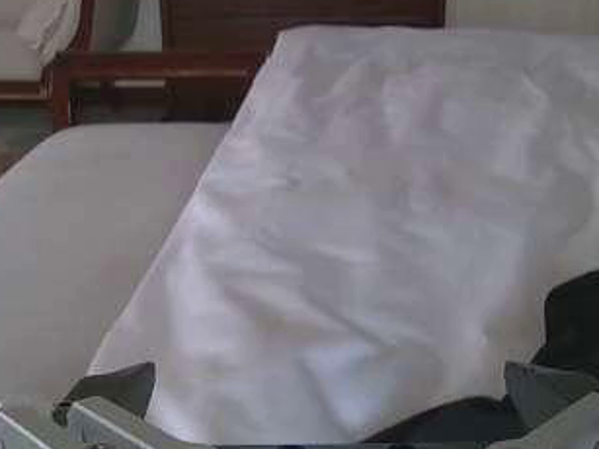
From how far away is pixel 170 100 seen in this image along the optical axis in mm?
3175

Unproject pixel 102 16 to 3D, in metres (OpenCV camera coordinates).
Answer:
(-0.753, -0.796, 2.902)

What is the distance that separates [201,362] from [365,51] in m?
1.03

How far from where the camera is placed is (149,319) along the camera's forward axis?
584 mm

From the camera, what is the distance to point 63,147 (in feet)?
4.90

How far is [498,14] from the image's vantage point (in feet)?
11.29

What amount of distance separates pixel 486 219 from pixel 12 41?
276.1cm

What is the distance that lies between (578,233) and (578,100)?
461 millimetres

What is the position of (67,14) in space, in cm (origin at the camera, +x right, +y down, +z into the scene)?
(-86.5, -78.3, 282.5)

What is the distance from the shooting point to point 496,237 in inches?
24.24

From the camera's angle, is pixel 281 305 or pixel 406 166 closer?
pixel 281 305

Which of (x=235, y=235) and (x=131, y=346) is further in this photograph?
(x=235, y=235)

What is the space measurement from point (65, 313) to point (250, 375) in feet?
1.72

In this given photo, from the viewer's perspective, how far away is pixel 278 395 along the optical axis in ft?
1.37

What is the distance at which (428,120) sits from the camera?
3.176 feet

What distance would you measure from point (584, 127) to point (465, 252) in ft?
1.27

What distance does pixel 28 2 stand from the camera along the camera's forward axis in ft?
10.95

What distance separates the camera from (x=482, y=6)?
11.252 ft

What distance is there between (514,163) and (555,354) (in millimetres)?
396

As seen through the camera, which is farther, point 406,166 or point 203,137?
point 203,137

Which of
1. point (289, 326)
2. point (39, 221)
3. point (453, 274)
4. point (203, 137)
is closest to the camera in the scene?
point (289, 326)

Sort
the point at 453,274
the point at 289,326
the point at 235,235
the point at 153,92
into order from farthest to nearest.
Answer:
the point at 153,92 > the point at 235,235 > the point at 453,274 > the point at 289,326

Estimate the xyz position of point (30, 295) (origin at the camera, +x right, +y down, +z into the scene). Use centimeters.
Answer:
(-32.8, 8.7, 93.4)
